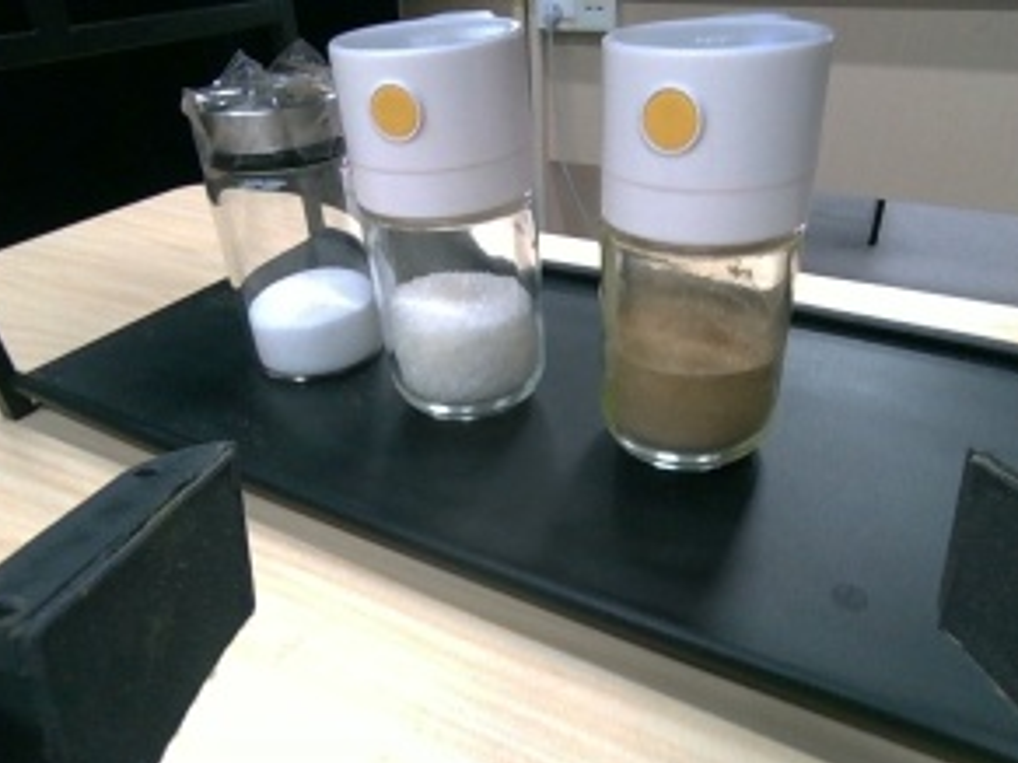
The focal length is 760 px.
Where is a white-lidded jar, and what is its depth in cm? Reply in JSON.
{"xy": [428, 71], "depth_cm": 20.9}
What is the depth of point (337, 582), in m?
0.235
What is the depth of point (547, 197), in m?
1.780
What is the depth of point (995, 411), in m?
0.276
